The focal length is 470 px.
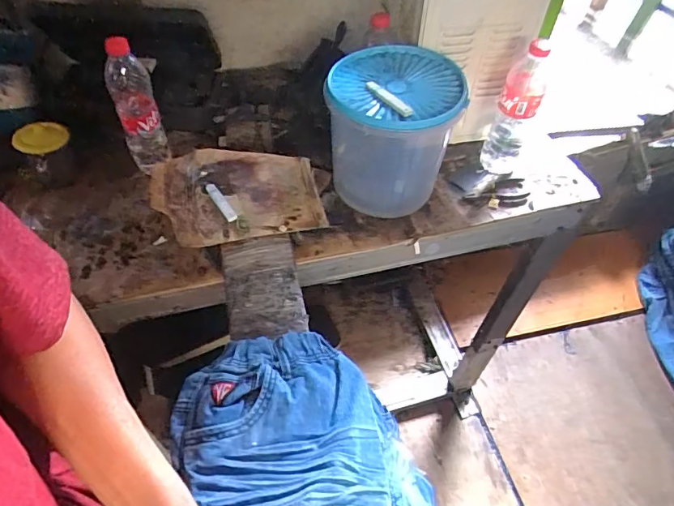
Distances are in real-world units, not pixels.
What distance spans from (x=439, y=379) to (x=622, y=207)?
3.575ft

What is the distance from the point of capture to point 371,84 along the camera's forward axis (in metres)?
0.650

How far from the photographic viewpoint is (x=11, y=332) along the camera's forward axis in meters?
0.299

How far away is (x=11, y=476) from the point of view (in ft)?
0.880

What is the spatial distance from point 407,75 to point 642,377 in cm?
140.2

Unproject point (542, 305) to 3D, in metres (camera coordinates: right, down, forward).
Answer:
(0.713, 0.181, 1.639)

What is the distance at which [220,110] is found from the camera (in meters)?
0.875

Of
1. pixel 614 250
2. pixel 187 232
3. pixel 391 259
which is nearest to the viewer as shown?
pixel 187 232

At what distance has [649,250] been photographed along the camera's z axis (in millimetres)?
1821

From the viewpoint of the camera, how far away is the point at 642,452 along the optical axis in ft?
4.507

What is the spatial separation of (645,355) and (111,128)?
1.715 m

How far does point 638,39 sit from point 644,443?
4.893ft

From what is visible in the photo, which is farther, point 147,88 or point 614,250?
point 614,250

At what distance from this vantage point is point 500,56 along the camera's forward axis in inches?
29.95

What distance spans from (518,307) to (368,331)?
21.62 inches

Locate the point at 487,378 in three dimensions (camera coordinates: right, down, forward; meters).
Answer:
(0.462, 0.385, 1.451)

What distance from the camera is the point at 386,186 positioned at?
2.512 ft

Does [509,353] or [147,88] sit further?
[509,353]

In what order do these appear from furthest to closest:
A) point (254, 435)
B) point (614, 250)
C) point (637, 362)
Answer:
point (614, 250)
point (637, 362)
point (254, 435)

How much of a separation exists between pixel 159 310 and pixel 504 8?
67.7cm

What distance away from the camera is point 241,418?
0.479m

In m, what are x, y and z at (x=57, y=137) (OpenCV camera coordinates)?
(-0.433, -0.179, 0.732)
